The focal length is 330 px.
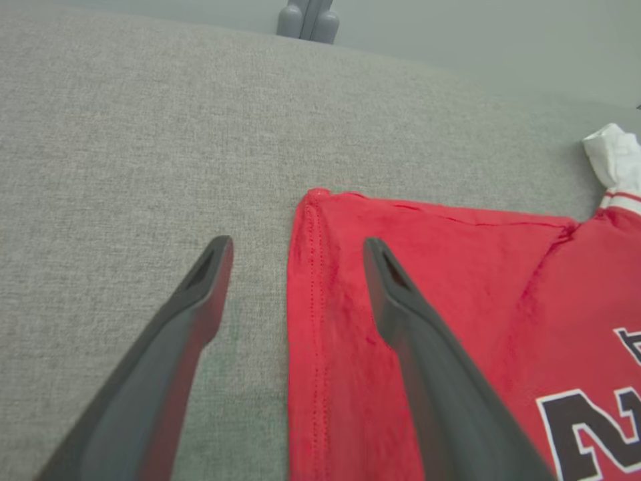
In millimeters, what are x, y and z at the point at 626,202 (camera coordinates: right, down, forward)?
(223, -28, 251)

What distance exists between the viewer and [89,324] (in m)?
0.132

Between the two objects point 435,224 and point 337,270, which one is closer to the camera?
point 337,270

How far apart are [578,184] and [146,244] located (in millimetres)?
324

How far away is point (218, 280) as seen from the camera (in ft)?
0.280

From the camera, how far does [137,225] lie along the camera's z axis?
0.156 m

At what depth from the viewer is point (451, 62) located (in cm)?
66.2

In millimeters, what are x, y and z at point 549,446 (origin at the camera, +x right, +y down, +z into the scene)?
(111, 100, 166)

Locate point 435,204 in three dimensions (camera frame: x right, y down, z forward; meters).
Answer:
(0.072, -0.023, 0.215)

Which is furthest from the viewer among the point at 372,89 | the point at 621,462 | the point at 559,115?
the point at 559,115

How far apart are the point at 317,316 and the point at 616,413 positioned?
0.588 ft

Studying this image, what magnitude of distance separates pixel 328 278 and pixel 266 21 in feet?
1.788

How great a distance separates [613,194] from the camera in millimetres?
262

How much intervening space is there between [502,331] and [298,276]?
0.378ft

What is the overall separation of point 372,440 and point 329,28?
0.621m

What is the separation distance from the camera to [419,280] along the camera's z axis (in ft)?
0.618

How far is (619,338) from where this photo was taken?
0.213 meters

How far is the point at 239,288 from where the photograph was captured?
0.517 ft

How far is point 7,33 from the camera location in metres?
0.192

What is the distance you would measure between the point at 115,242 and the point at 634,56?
3.508 feet

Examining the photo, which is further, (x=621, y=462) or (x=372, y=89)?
(x=372, y=89)

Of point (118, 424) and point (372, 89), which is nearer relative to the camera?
point (118, 424)

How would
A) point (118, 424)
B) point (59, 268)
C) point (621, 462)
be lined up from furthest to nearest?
point (621, 462) > point (59, 268) > point (118, 424)
